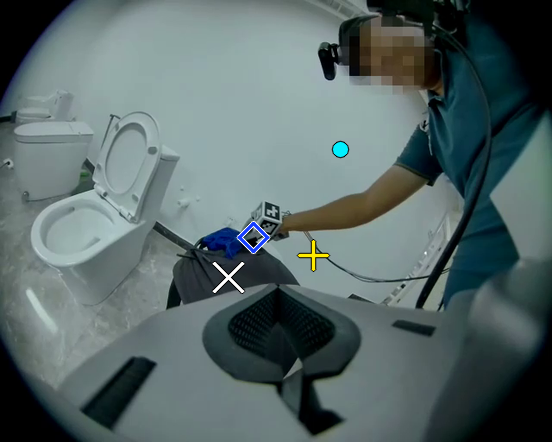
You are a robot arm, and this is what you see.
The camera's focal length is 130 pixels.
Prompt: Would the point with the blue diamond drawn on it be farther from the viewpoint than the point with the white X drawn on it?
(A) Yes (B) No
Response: (A) Yes

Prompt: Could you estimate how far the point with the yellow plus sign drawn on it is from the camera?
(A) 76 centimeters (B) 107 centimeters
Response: (B) 107 centimeters

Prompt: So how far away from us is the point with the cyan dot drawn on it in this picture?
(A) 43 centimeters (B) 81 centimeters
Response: (B) 81 centimeters

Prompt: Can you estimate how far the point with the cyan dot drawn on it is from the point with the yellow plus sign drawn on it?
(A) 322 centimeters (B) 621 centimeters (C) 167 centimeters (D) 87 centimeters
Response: (D) 87 centimeters

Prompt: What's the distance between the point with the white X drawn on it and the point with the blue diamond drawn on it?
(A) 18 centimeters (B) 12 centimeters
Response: (A) 18 centimeters

